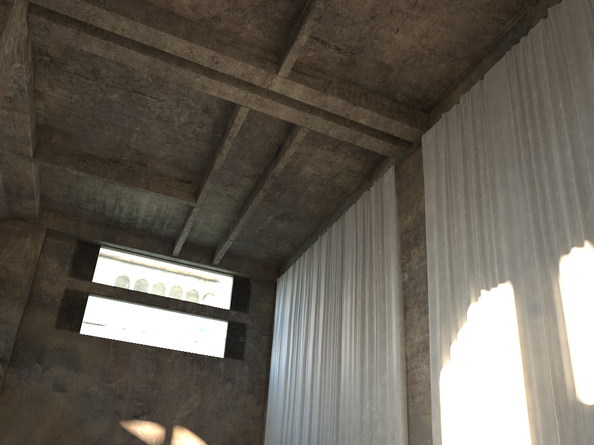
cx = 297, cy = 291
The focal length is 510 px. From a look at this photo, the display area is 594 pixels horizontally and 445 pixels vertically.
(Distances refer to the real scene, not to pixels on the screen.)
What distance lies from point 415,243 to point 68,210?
11.4 meters

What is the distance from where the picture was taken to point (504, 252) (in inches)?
316

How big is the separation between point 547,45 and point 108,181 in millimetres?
10738

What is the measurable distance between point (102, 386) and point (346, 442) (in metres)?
8.27

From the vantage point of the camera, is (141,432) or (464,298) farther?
(141,432)

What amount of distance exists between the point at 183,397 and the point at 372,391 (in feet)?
25.8

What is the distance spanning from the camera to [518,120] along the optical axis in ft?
27.4

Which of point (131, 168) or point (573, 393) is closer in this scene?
point (573, 393)

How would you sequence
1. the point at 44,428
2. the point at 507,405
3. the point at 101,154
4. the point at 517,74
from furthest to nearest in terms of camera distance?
the point at 44,428
the point at 101,154
the point at 517,74
the point at 507,405

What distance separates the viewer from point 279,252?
1820 cm

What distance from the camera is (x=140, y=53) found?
9.76 m

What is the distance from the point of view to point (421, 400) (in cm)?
951

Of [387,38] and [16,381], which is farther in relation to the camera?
[16,381]

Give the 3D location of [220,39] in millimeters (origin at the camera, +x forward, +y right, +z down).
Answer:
(9784, -1464, -4847)

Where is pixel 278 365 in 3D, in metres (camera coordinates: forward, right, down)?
(16.55, -0.61, 2.42)

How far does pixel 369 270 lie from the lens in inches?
476

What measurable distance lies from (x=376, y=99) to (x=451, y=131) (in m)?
1.84

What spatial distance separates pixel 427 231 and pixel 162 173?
7828mm

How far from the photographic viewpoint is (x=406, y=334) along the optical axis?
1045 cm

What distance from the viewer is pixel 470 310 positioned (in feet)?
27.8

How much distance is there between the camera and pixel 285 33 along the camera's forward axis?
979 centimetres

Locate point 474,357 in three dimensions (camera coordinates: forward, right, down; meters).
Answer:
(8.15, 2.84, 1.05)

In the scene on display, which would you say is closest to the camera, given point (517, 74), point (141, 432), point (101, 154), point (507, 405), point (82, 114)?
point (507, 405)
